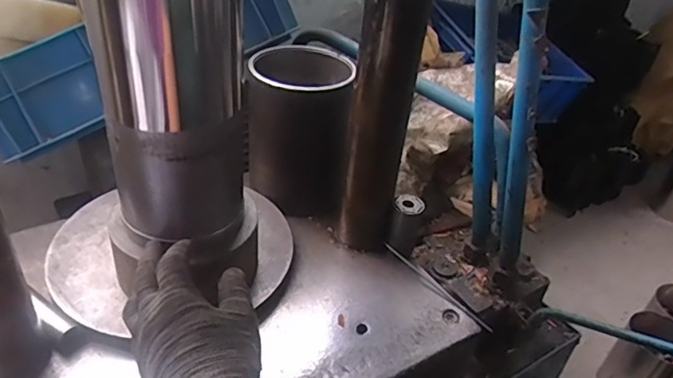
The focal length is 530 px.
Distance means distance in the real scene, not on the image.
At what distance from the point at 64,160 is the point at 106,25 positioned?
0.719m

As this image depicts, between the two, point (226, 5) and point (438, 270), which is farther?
point (438, 270)

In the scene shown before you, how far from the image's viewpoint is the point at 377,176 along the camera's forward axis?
1.977ft

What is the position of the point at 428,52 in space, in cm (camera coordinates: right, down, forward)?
(18.2, -27.0, 104.3)

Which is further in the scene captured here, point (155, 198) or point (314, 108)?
point (314, 108)

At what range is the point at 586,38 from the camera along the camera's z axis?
1388mm

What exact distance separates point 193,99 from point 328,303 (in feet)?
0.880

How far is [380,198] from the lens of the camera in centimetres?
61.8

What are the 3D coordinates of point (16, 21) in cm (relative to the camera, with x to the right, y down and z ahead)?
(-43.4, -22.6, 71.7)

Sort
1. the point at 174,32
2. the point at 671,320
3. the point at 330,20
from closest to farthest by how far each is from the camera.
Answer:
the point at 174,32 → the point at 671,320 → the point at 330,20

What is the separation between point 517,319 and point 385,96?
0.373 meters

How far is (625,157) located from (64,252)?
1497 millimetres

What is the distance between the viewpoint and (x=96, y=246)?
59.0 cm

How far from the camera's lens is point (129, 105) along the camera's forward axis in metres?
0.425

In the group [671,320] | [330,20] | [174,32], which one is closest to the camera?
[174,32]

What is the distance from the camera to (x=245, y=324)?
1.331ft

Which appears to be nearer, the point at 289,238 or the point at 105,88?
the point at 105,88

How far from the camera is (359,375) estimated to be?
0.514 meters

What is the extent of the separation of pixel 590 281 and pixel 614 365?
0.934 feet

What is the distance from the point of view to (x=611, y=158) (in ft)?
5.092

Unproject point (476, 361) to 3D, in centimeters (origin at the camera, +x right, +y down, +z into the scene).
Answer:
(19.8, 24.4, 74.7)

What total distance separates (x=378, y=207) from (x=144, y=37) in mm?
327

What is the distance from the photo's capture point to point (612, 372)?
1061 mm
